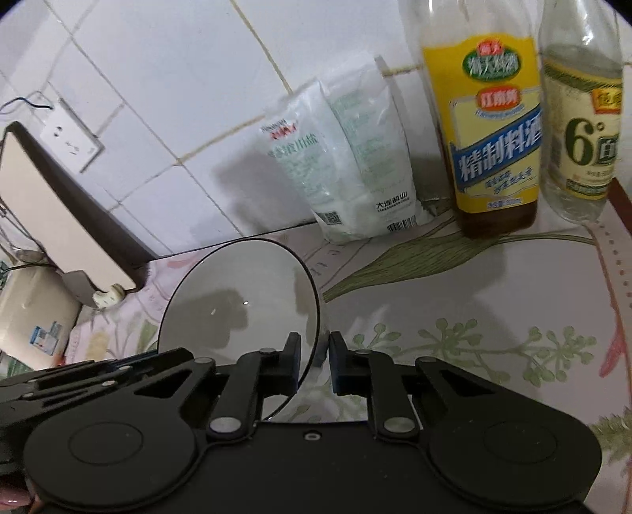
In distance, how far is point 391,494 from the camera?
0.038m

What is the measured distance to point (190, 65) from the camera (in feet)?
0.604

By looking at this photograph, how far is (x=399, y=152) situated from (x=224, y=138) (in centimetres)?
16.1

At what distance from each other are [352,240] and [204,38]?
0.225 m

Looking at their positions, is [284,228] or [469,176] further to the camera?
[284,228]

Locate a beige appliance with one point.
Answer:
[51,209]

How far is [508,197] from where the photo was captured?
17.5 centimetres

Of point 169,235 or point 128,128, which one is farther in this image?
point 169,235

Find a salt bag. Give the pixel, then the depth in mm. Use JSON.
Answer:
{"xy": [348, 166], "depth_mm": 212}

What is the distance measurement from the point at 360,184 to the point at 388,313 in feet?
0.335

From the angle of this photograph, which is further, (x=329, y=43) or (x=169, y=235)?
(x=169, y=235)

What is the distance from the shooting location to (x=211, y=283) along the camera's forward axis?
185mm

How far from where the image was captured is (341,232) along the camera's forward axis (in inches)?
9.95

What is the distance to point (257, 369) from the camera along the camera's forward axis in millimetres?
85

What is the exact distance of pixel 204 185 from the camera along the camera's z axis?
305mm

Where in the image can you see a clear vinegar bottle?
[581,118]

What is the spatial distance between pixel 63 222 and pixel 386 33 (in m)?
0.490

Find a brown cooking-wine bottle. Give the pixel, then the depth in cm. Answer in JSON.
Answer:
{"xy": [493, 131], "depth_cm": 13.8}

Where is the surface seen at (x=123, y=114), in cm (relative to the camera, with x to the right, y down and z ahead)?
(-19.4, -16.5, 22.5)

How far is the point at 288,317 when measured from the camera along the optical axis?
0.575ft

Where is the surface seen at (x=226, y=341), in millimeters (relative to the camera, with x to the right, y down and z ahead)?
(-57, 45, 189)
